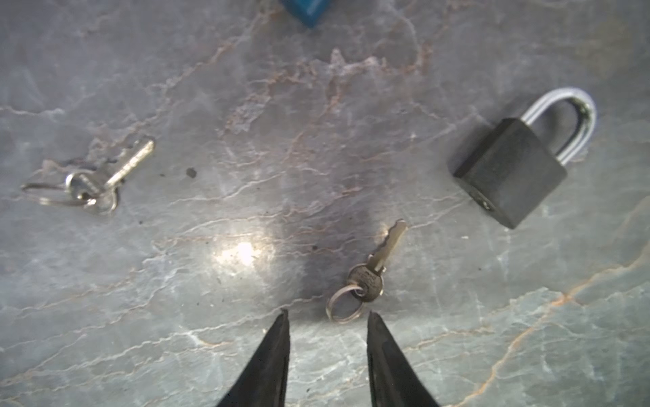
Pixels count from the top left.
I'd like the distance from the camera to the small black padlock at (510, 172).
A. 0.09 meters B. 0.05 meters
A. 0.09 meters

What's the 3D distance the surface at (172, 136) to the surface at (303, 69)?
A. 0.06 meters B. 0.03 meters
A. 0.06 meters

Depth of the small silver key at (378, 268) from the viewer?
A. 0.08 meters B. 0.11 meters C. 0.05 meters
B. 0.11 meters

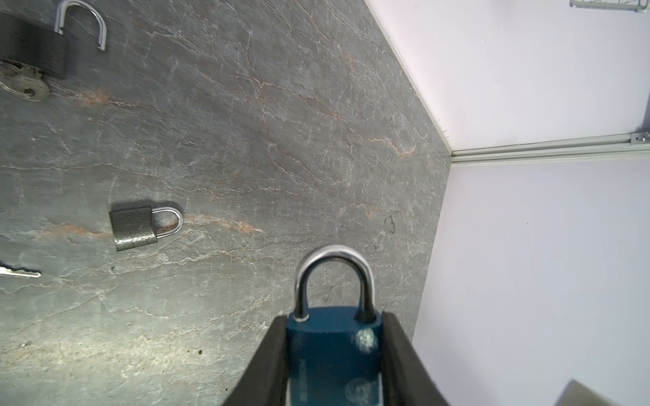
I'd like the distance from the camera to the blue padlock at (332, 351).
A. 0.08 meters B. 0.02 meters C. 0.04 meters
A. 0.08 meters

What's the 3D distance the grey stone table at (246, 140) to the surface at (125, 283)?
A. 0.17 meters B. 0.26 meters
A. 0.17 meters

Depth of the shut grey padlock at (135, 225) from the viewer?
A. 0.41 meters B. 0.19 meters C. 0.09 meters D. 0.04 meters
B. 0.19 meters

